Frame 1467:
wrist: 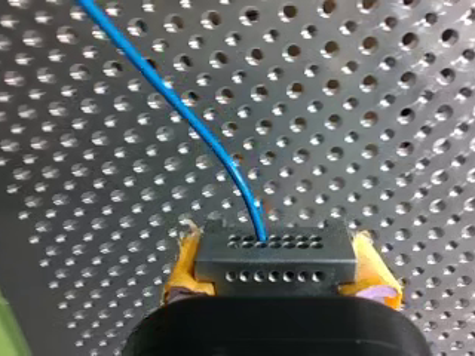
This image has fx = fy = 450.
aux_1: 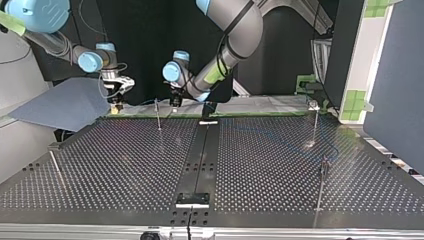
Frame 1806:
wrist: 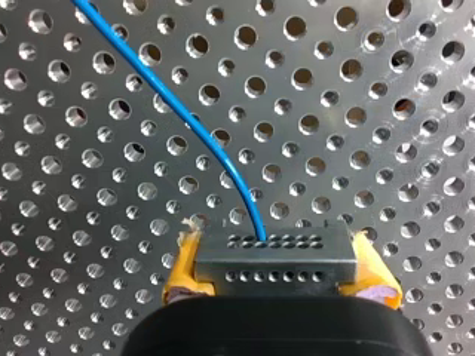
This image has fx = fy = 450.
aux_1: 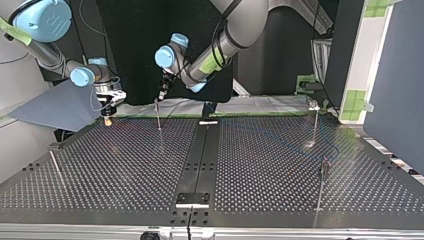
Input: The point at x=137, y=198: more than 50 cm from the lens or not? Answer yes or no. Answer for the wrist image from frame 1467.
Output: no
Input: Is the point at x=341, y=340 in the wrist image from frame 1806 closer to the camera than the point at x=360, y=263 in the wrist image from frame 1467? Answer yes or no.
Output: yes
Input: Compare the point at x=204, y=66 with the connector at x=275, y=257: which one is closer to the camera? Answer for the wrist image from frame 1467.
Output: the connector at x=275, y=257
